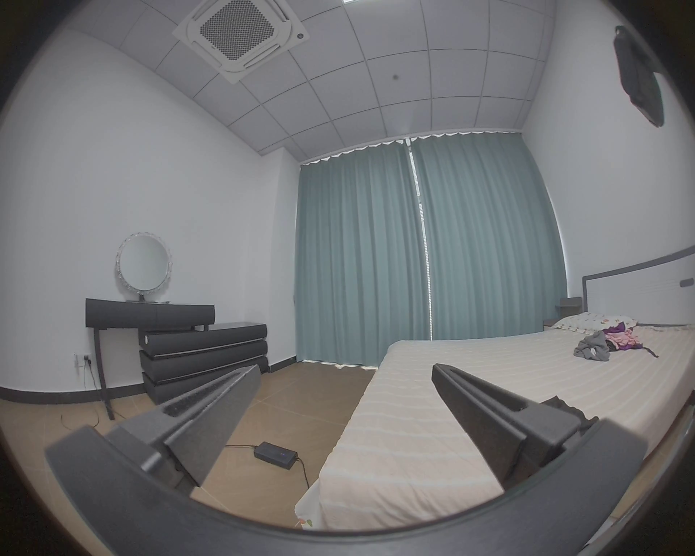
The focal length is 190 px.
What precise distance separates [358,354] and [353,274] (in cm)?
92.0

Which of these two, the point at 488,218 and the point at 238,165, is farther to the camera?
the point at 238,165

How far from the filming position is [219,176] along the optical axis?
1727 mm

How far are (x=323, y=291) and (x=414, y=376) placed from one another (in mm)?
1645

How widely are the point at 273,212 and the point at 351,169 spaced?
47.13 inches

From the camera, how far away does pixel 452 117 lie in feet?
5.509

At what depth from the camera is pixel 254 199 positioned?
2.265m

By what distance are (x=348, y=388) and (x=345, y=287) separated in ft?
3.579

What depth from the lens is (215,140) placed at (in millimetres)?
1613

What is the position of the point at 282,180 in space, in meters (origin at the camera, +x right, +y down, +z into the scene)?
(-0.864, -1.304, 2.270)

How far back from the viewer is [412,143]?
2085 mm

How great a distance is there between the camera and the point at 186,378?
1.047 metres

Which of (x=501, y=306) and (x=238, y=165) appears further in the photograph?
(x=238, y=165)

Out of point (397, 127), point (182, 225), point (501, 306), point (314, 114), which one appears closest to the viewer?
point (182, 225)

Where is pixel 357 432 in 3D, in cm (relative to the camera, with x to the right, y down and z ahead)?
(2.7, 40.5, 41.0)

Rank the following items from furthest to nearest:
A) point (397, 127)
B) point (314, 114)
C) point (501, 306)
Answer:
point (397, 127) → point (314, 114) → point (501, 306)

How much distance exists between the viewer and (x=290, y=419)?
3.337 ft

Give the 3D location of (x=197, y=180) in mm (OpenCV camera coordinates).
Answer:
(-1533, -1000, 1472)

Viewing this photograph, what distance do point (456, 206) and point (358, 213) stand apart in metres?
1.160

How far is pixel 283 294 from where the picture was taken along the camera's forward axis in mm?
2214

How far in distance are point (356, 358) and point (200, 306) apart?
1659 mm

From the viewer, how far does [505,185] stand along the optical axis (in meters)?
1.639

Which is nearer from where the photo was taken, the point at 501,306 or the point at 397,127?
the point at 501,306
